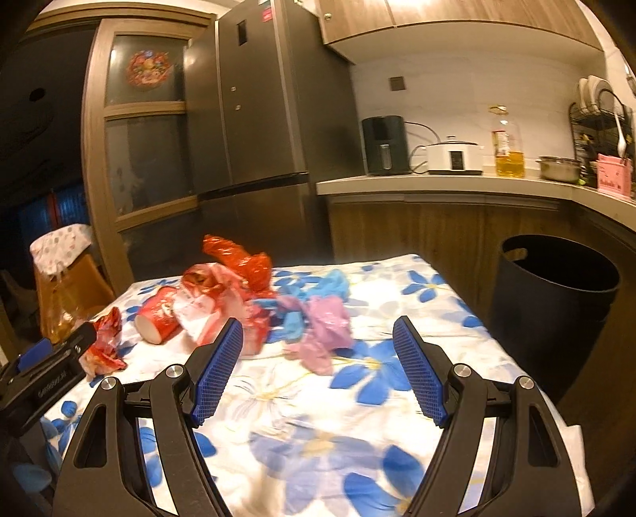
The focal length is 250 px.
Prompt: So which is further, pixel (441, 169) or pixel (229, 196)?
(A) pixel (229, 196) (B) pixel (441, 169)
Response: A

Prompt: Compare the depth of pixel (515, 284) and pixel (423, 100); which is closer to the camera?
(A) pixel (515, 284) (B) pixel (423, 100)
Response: A

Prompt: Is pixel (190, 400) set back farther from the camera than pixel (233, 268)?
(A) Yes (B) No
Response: B

